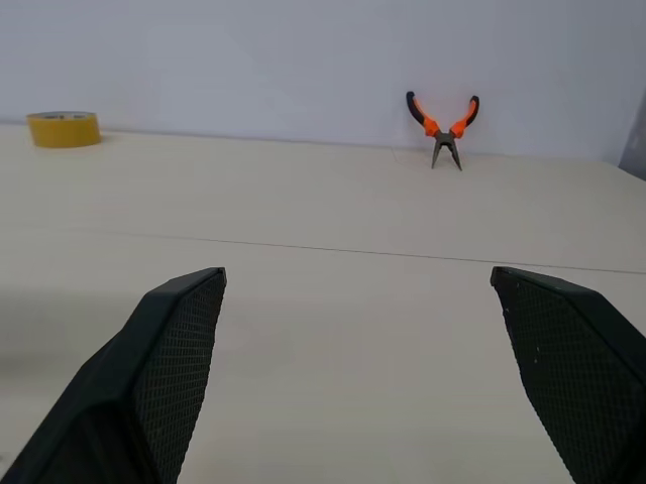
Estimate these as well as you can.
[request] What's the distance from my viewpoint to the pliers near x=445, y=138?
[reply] 23.7 inches
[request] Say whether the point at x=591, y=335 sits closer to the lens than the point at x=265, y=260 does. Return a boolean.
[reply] True
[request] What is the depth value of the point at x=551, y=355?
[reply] 3.1 inches
